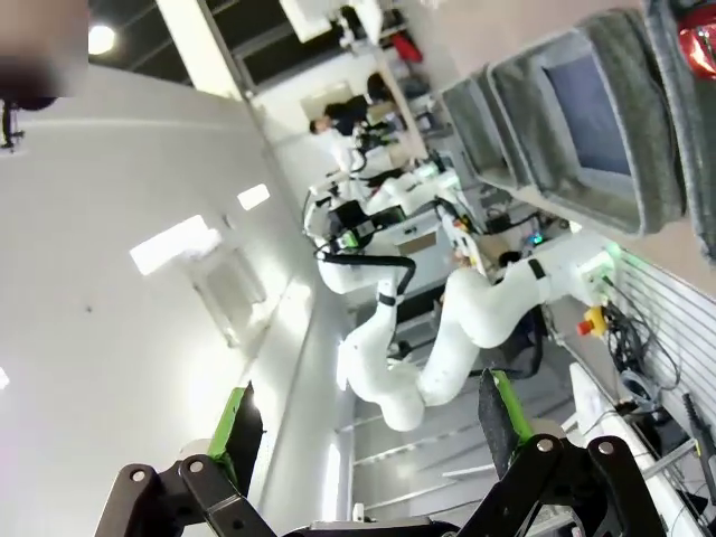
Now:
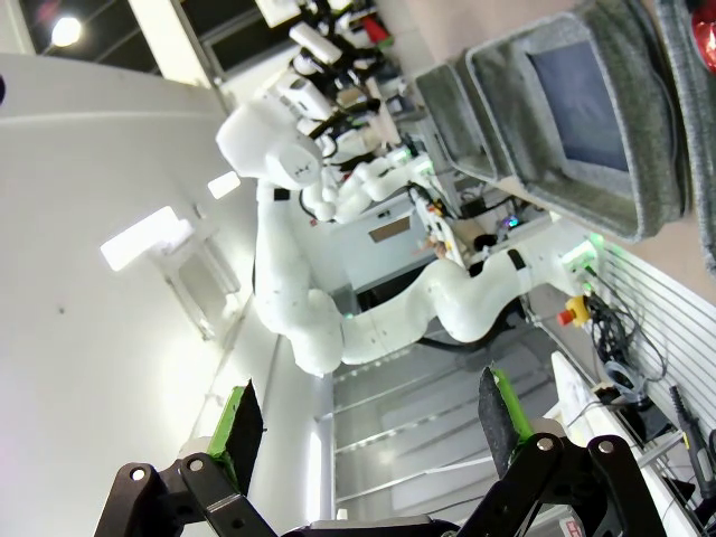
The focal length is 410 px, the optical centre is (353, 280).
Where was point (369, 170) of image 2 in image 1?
[397, 185]
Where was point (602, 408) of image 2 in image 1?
[617, 417]
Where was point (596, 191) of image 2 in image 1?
[608, 197]
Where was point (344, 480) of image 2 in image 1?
[361, 491]
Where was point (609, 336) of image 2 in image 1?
[625, 346]
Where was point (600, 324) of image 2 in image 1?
[616, 335]
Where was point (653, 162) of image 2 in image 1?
[654, 164]
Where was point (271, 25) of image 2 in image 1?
[302, 40]
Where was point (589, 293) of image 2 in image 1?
[606, 303]
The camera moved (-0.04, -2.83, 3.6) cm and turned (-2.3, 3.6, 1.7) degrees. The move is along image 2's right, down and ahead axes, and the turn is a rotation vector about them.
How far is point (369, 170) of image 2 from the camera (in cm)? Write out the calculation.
In image 1: (397, 185)
Lens distortion: small
With the camera's turn undone = (397, 185) rotated by (2.3, -3.6, -1.7) degrees = (368, 167)
Shift in y = 167 - 170 = -3 px, too small to triangulate
Depth: about 233.6 cm
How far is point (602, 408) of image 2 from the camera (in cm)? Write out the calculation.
In image 1: (617, 417)
Lens distortion: too large to triangulate
Depth: about 83.6 cm
